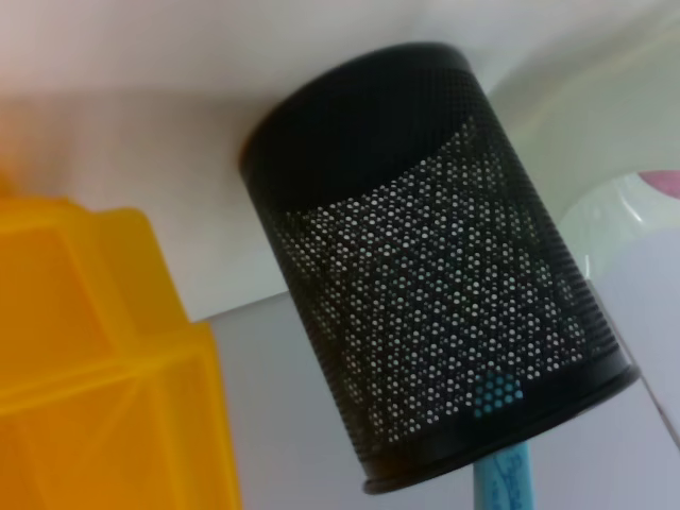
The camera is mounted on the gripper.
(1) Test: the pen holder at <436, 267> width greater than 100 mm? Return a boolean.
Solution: False
